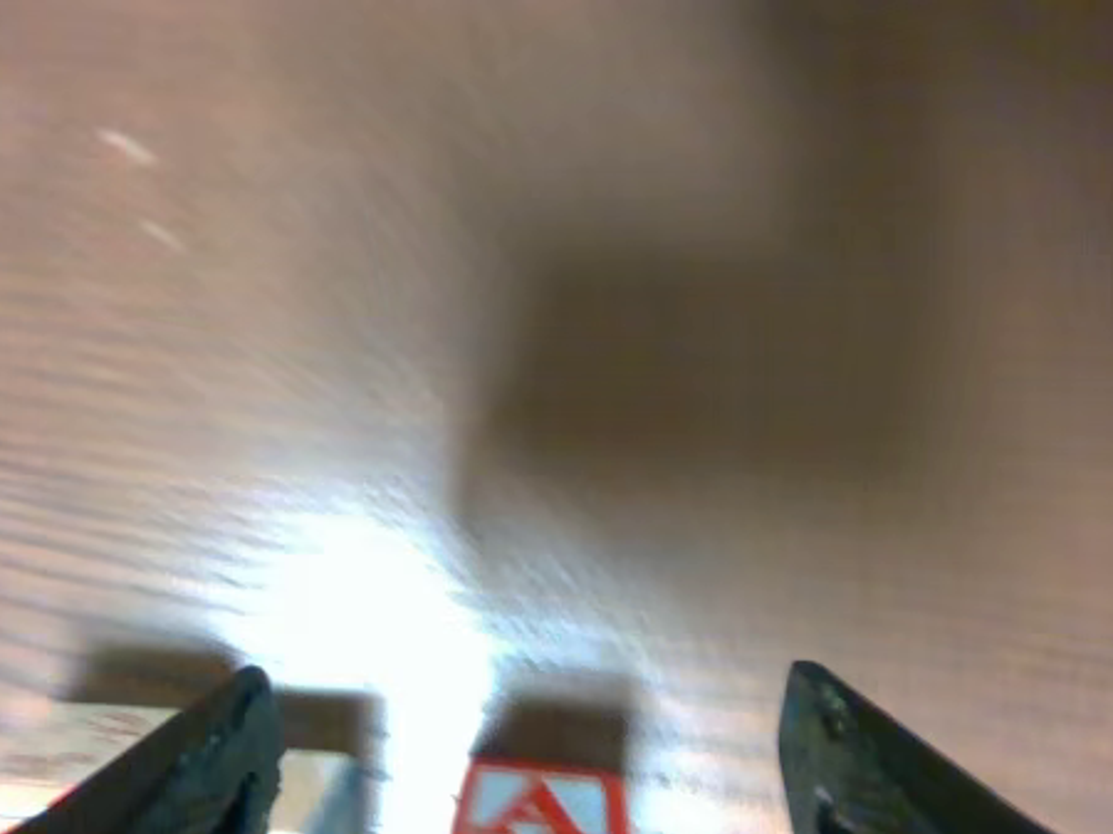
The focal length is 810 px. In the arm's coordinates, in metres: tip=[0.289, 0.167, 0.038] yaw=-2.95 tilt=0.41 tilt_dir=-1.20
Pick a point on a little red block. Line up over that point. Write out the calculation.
Little red block: pixel (535, 808)
Where the gripper would land: (536, 625)
Error right in the image ≈ 0.001 m
Error up in the image ≈ -0.028 m
Image right, in the arm's axes = (cos(yaw), sin(yaw)) = (cos(-2.95), sin(-2.95)) = (-0.982, -0.190)
Image up, in the arm's axes = (-sin(yaw), cos(yaw)) = (0.190, -0.982)
Move = error right × image right + error up × image up = 0.001 × (-0.982, -0.190) + (-0.028) × (0.190, -0.982) = (-0.006, 0.027) m
Goal = tip + move = (0.289, 0.167) + (-0.006, 0.027) = (0.283, 0.194) m
Length of the move = √((-0.006)² + 0.027²) = 0.028 m
Lined up before moving (within 0.02 m)? 0.028 ≥ 0.02, so no
